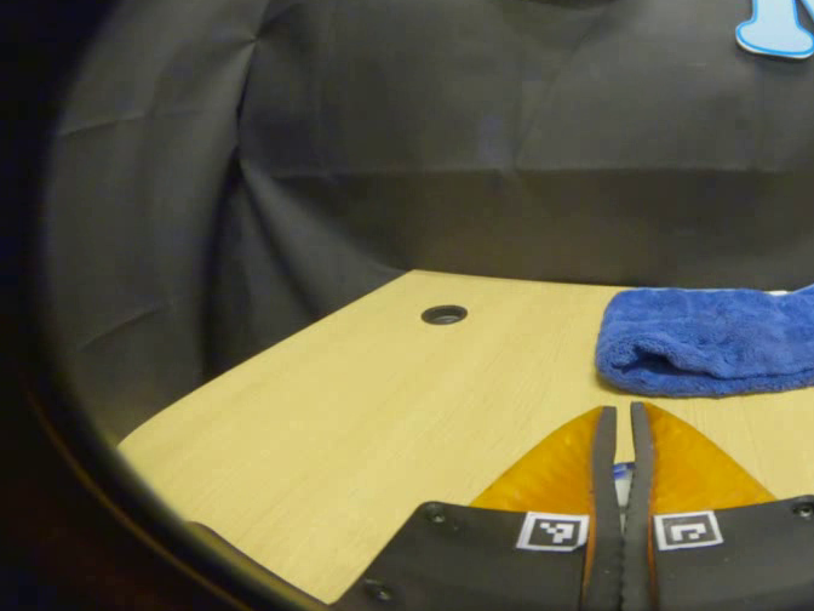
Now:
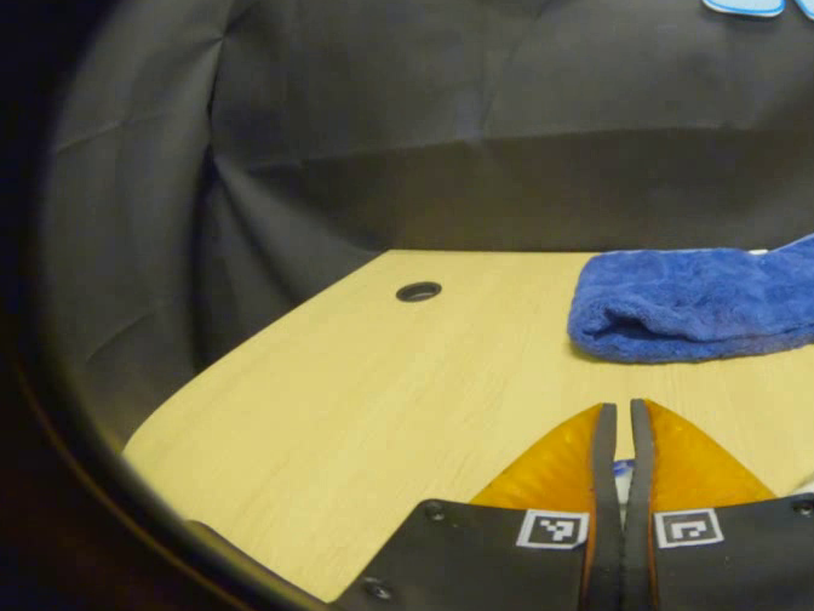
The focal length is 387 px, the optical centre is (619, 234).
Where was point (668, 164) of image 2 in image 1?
[695, 202]
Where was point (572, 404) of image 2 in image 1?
hidden
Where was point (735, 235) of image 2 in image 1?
[757, 276]
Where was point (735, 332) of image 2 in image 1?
[756, 371]
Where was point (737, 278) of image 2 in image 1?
[759, 318]
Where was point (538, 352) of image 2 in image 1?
[565, 381]
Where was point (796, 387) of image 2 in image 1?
[811, 424]
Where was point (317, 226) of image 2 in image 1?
[342, 240]
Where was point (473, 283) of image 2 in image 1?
[499, 309]
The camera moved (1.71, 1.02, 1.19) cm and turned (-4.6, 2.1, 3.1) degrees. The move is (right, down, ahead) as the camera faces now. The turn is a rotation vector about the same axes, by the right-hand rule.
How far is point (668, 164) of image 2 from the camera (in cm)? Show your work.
Same point in image 1: (695, 202)
Lens distortion: too large to triangulate
Depth by eye ≈ 51.7 cm
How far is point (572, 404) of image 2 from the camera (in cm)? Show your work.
Same point in image 1: hidden, so can't triangulate
Depth by eye ≈ 24.6 cm
